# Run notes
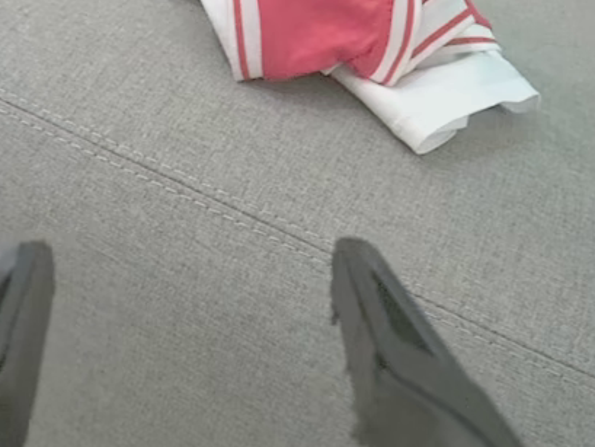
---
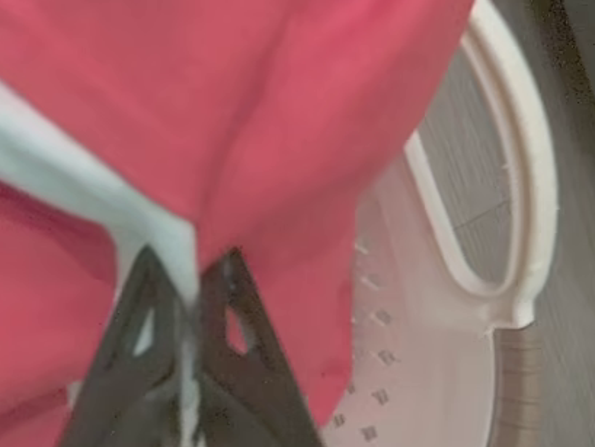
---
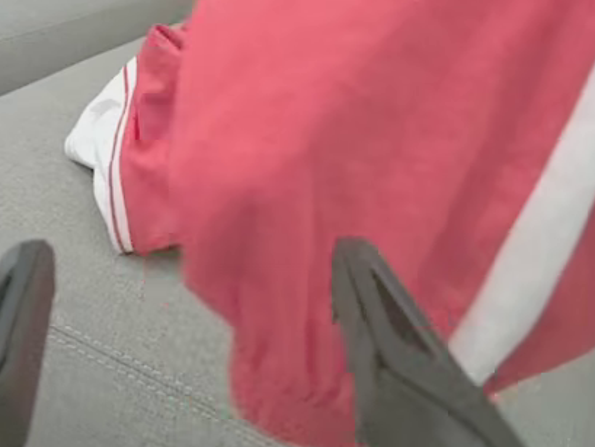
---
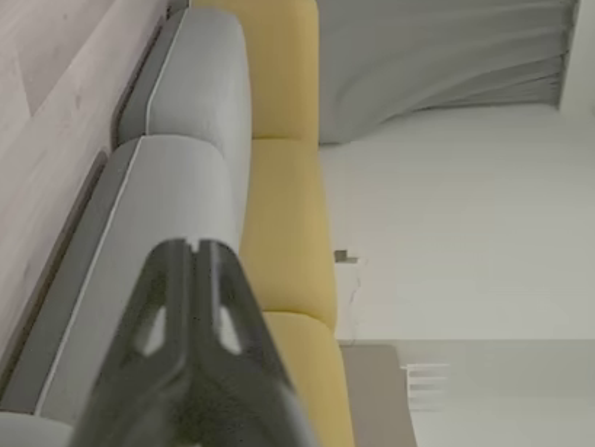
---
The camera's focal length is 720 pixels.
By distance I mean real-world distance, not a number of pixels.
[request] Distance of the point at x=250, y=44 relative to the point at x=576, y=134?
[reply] Close to 2025 mm.
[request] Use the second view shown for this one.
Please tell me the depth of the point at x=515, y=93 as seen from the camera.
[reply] It's about 177 mm away.
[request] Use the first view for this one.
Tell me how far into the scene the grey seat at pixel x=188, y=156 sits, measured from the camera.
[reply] It's 298 mm away.
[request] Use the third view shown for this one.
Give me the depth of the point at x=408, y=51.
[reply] The depth is 166 mm.
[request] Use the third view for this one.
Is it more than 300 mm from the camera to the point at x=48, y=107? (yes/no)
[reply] yes
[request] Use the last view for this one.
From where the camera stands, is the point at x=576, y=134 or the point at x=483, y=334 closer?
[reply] I'd say the point at x=483, y=334.
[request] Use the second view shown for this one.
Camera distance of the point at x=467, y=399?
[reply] The point at x=467, y=399 sits about 226 mm away.
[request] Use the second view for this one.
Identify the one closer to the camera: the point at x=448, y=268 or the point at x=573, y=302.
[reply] The point at x=448, y=268 is closer to the camera.
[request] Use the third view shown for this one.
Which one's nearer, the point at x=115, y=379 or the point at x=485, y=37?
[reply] Closer: the point at x=485, y=37
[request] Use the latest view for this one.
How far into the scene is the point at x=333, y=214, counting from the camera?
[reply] 3325 mm or so.
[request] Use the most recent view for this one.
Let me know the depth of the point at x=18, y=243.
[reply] Its depth is about 1304 mm.
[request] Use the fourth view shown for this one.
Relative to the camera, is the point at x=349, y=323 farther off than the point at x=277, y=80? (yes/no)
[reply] no
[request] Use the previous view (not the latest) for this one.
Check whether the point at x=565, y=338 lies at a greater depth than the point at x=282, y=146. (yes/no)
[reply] yes
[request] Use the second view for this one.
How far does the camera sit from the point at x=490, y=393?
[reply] Roughly 220 mm from the viewpoint.
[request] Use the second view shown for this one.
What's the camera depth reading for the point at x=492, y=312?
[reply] 216 mm or so.
